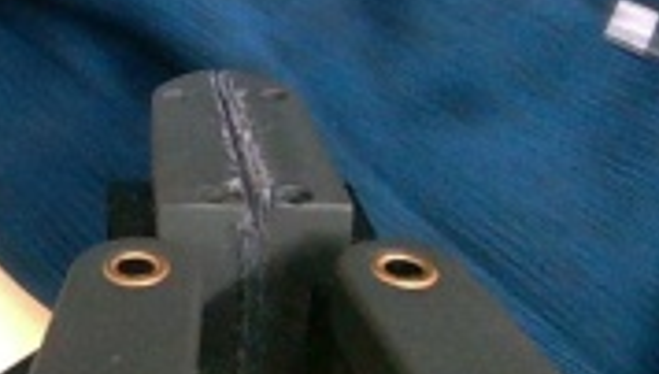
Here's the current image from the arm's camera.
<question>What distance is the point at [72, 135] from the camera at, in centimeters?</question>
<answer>13.5cm.</answer>
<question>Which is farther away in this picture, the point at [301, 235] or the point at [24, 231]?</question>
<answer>The point at [24, 231].</answer>
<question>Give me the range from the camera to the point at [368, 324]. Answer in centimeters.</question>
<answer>7.0cm.</answer>
